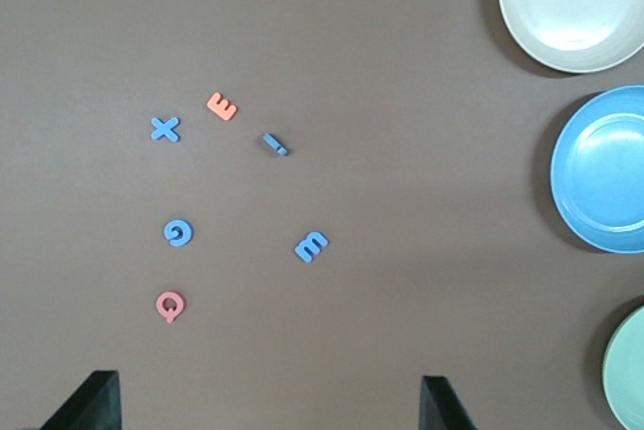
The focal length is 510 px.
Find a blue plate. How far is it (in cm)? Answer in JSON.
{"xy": [634, 165], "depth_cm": 61.5}
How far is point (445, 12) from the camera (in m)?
0.602
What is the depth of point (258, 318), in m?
0.636
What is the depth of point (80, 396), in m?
0.132
